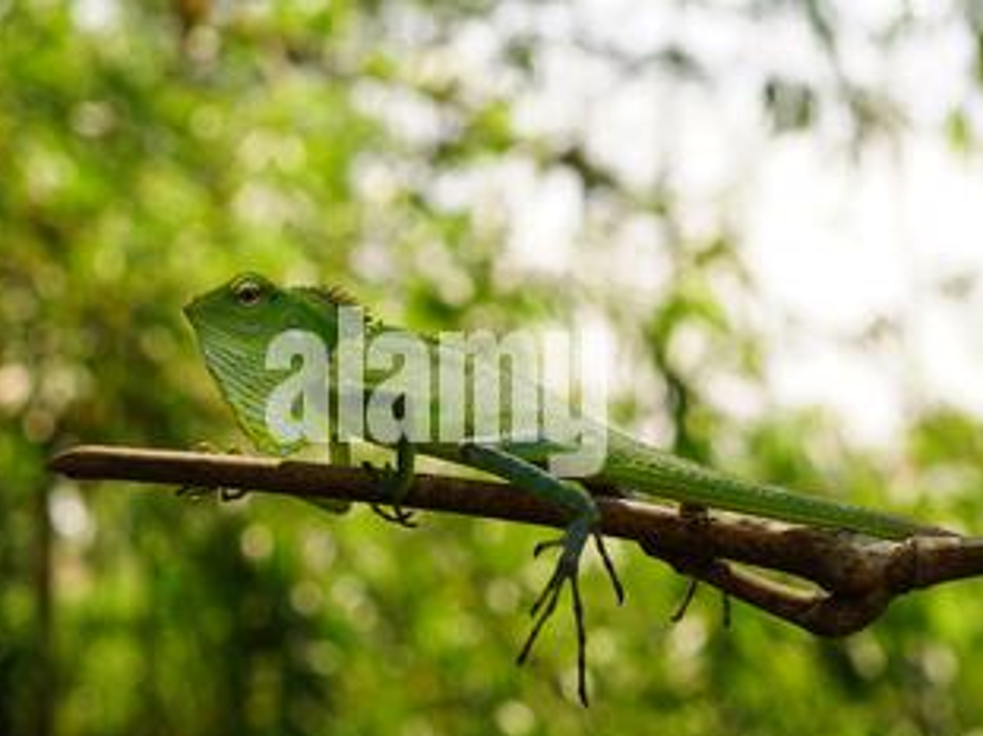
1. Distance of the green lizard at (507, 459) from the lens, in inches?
Its depth is about 16.0 inches.
